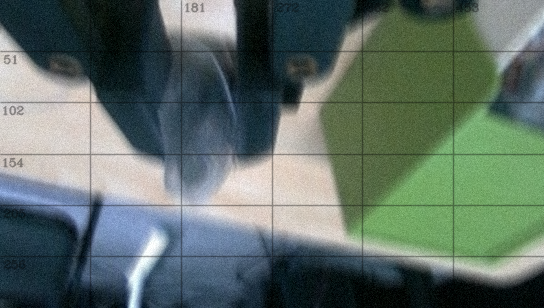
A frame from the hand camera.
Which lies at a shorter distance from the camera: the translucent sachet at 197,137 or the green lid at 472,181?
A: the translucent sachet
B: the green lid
A
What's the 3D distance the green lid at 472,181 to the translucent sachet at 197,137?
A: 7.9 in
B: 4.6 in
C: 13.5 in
A
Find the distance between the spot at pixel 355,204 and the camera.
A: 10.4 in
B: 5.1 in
A
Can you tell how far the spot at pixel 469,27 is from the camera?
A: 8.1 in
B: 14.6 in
A
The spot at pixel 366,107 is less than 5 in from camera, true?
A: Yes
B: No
B
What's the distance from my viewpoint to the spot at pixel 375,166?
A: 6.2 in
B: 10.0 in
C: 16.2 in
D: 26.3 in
B
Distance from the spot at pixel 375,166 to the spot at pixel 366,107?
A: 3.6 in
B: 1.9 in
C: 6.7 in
B
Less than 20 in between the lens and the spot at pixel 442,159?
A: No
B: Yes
B
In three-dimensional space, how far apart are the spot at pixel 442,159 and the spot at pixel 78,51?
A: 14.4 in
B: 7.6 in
B
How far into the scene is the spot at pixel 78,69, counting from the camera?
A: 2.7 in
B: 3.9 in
A
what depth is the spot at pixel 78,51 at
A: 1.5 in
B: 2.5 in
B
